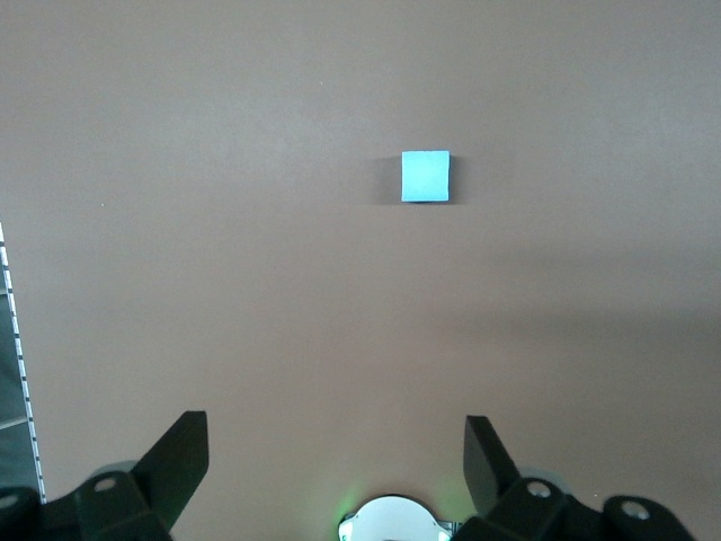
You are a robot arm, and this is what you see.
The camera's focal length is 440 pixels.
From the wrist cam's point of view, where is the light blue block @ 424,168 relative to the gripper's aim, horizontally and vertically (centimetres)? A rough figure will do.
Right: 8 centimeters, then up: 16 centimeters

How far away along the pointing direction is the light blue block @ 424,168 from the gripper fingertips (centimetres)? A rough figure will do.
40 centimeters

